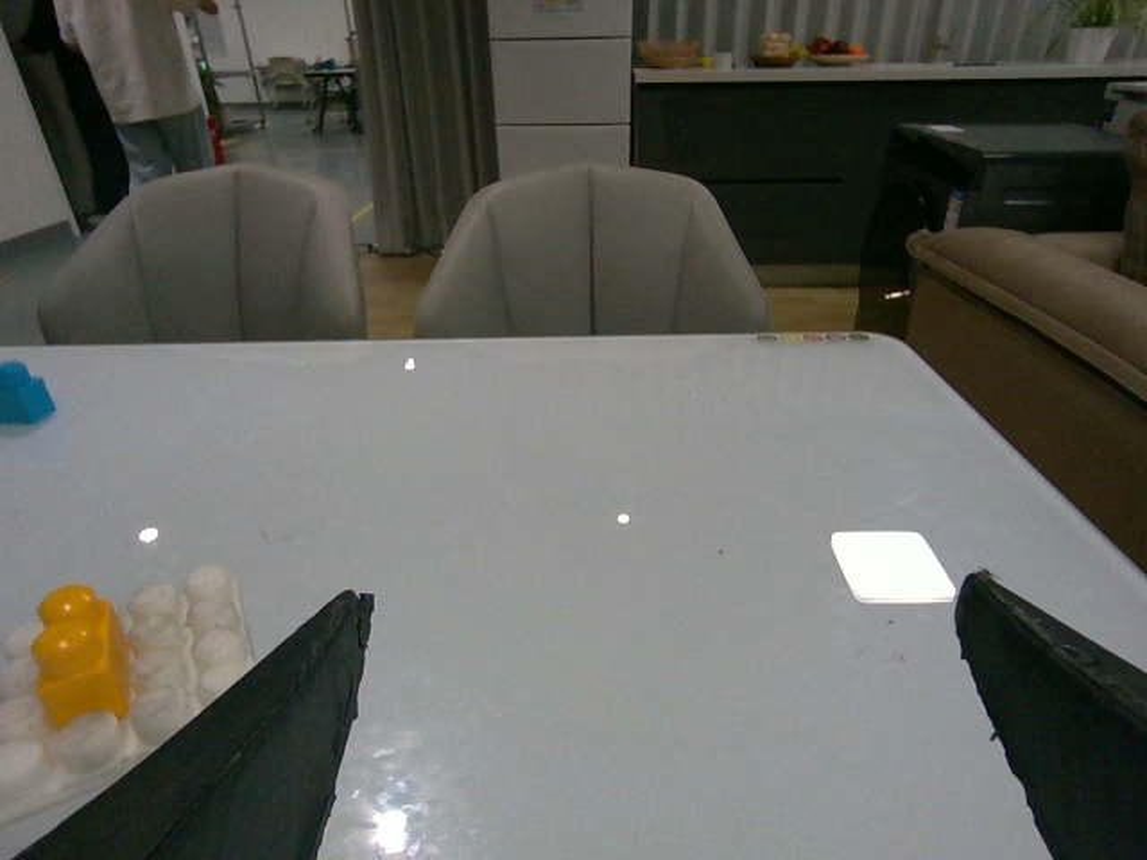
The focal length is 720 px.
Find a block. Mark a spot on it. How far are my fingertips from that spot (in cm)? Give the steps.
Where the fingertips would meet: at (630, 599), depth ≈ 10.0 cm
Block: at (77, 654), depth ≈ 35.9 cm
Forward = object depth - fingertip depth = 35.9 - 10.0 = 25.9 cm
Right of the fingertips ≈ -26.0 cm
Down from the fingertips ≈ 8.7 cm
Distance = √(forward² + right² + down²) = √(25.9² + (-26.0)² + 8.7²) = 37.7 cm
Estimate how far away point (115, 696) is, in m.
0.369
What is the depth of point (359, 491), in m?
0.606
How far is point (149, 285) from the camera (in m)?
0.975
